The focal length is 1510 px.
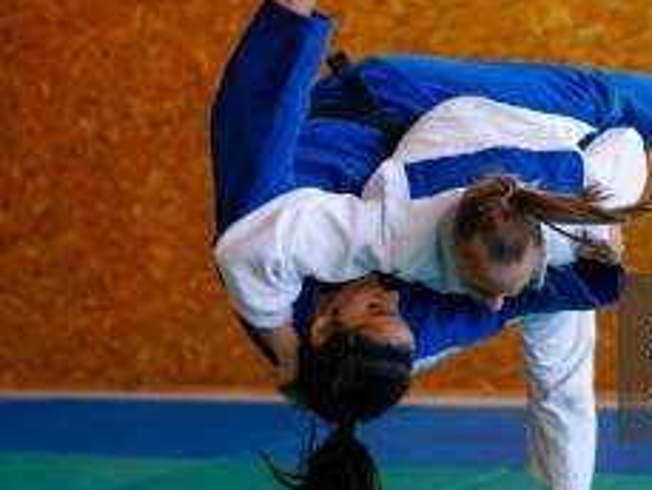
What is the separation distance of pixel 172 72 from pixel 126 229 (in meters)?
0.81

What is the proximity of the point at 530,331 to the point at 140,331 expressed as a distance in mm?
4879

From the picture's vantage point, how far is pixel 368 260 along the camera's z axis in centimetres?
256

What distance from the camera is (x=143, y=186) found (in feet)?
24.7

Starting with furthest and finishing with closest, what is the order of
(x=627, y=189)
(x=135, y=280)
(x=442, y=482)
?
1. (x=135, y=280)
2. (x=442, y=482)
3. (x=627, y=189)

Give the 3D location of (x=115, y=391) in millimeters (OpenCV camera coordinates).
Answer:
(-1022, 713, 7556)

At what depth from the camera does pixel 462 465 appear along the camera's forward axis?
4.82 meters

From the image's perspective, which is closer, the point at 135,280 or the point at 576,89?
the point at 576,89

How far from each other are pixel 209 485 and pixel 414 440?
1.10m

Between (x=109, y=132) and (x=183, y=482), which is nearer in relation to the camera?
(x=183, y=482)

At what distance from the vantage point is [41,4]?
781cm

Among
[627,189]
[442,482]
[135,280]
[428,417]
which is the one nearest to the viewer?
[627,189]

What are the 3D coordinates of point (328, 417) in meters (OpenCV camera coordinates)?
(0.01, 0.30, 2.63)

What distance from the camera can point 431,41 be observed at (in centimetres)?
694

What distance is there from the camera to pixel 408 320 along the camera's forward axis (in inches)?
105

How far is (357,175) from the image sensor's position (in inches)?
112

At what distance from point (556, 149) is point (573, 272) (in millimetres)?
279

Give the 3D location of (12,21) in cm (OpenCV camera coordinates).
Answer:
(-160, -115, 788)

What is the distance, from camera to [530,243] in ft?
8.08

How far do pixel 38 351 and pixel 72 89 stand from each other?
1.34 meters

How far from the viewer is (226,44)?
24.1 feet

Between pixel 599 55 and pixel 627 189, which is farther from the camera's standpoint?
pixel 599 55

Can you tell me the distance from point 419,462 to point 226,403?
6.92 feet
